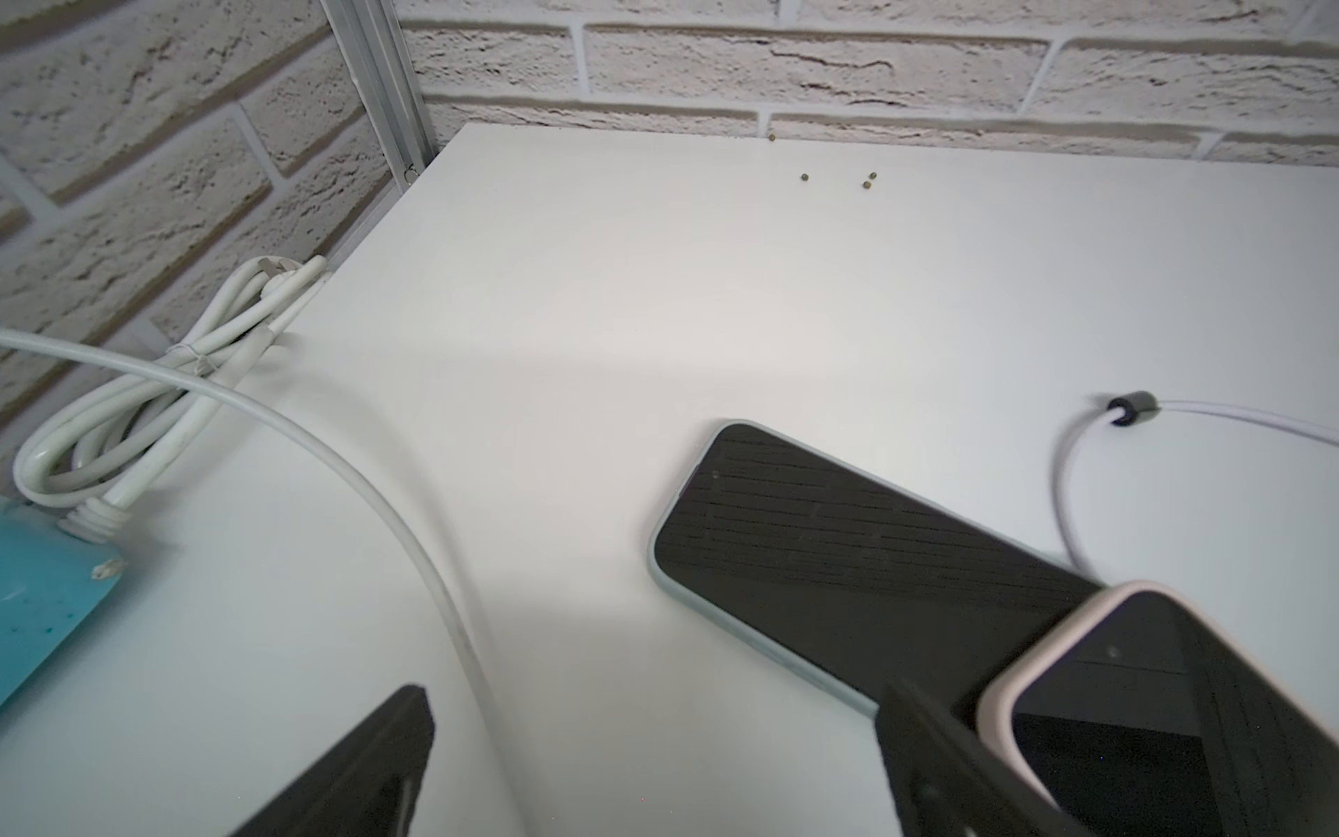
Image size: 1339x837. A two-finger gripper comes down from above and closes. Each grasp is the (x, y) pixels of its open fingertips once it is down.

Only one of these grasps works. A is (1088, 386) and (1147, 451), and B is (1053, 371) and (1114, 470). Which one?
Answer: A

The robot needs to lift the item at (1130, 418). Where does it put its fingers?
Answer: [[1091, 386], [1140, 449]]

